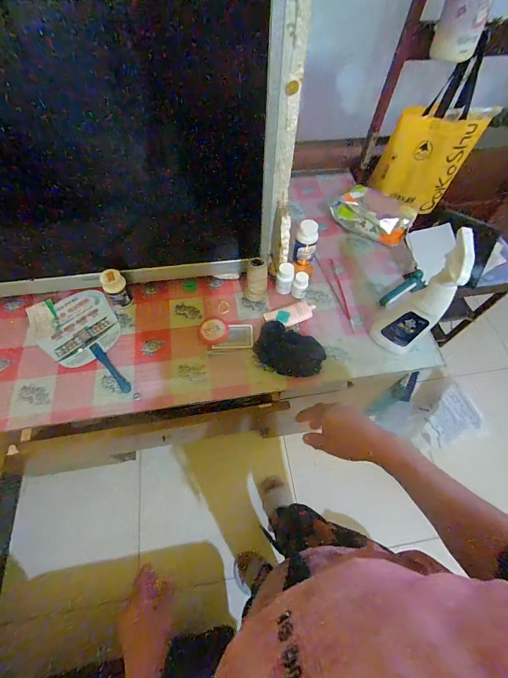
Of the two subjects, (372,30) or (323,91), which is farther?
(323,91)

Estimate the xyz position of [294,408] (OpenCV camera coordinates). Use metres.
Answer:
(0.083, 0.142, 0.630)

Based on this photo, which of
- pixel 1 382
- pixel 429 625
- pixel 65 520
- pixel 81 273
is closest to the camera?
pixel 429 625

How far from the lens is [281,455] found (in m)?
1.324

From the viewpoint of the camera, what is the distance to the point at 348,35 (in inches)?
30.35

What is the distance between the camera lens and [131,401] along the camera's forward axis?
588 mm

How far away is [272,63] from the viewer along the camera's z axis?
1.327 feet

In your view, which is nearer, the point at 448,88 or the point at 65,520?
the point at 448,88

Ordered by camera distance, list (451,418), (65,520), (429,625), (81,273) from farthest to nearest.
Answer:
(451,418) > (65,520) > (81,273) > (429,625)

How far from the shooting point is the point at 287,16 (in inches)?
15.70

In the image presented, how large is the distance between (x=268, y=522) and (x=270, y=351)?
90.4 centimetres

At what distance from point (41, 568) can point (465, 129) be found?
6.484 feet

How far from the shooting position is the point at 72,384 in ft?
1.964

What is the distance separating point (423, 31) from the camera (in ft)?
2.149

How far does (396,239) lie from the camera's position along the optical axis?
785 millimetres

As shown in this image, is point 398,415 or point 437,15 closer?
point 437,15

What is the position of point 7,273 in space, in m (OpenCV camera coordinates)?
(-0.527, -0.140, 0.658)

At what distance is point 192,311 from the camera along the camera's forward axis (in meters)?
0.688

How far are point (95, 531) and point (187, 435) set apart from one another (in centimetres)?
48.8

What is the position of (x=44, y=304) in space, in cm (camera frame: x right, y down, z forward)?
(-46.6, -7.8, 68.4)

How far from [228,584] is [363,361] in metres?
1.040

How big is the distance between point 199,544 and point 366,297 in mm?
1136

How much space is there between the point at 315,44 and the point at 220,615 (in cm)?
179.6
